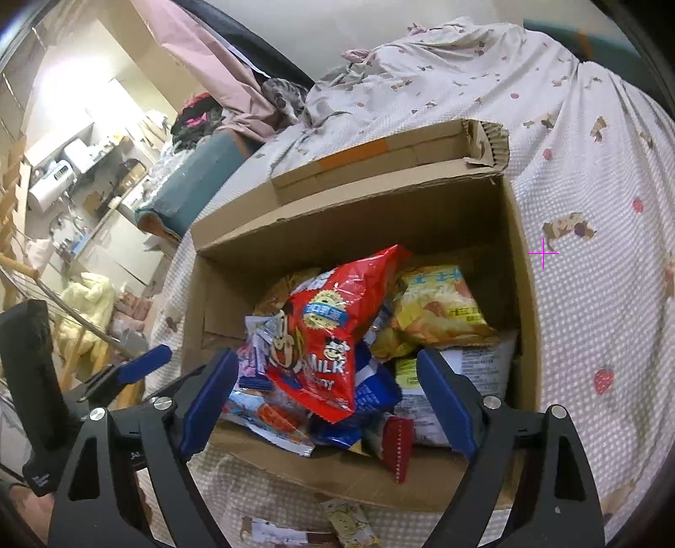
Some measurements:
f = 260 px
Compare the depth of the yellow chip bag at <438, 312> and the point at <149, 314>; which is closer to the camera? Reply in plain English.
The yellow chip bag at <438, 312> and the point at <149, 314> differ in depth, and the closer of them is the yellow chip bag at <438, 312>.

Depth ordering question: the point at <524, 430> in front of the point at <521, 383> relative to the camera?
yep

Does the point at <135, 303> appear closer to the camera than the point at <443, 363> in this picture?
nope

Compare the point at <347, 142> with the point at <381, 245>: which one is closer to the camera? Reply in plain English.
Looking at the point at <347, 142> and the point at <381, 245>, the camera sits closer to the point at <381, 245>.

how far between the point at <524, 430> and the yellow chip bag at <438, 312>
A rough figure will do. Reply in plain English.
The 3D distance between the point at <524, 430> and the yellow chip bag at <438, 312> comes to 10 cm.

